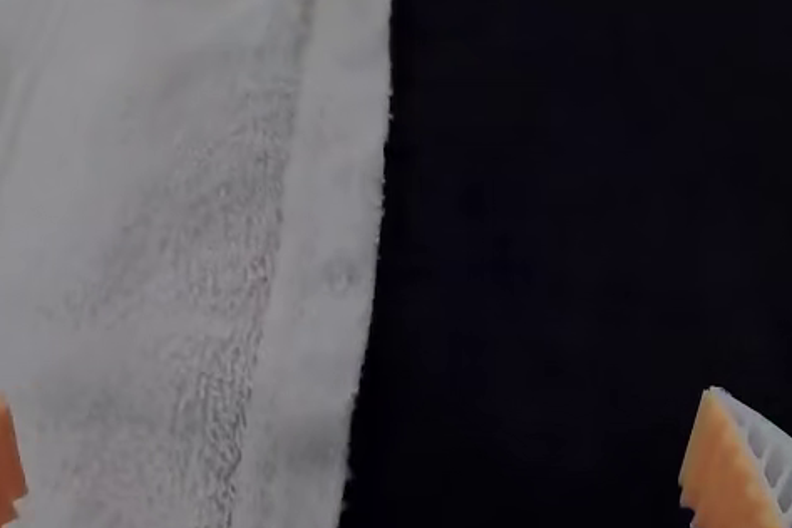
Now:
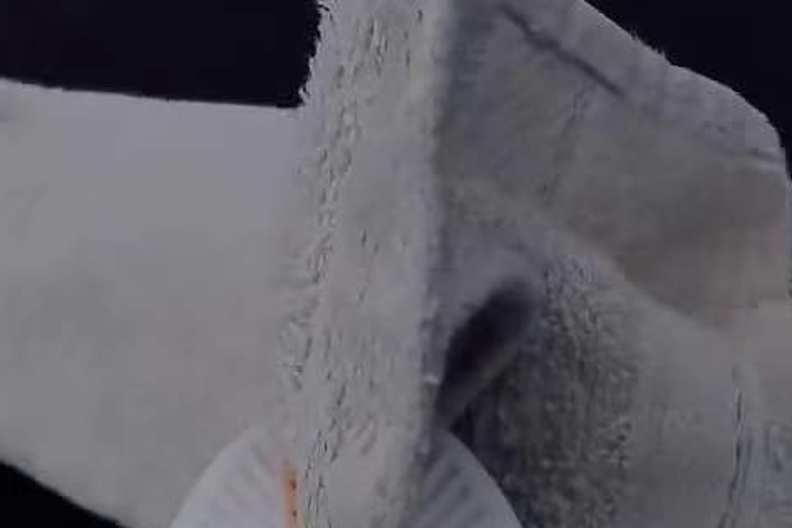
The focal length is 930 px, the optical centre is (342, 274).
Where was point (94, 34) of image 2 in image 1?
out of view
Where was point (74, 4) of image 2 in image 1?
out of view
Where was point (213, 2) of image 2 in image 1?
out of view
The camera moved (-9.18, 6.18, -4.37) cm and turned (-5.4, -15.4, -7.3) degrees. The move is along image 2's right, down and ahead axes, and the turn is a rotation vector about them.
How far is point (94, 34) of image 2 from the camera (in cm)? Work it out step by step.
Match in image 1: out of view, so can't triangulate
Depth ≈ 31.5 cm
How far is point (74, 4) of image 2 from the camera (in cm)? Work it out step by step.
Match in image 1: out of view, so can't triangulate
Depth ≈ 32.6 cm
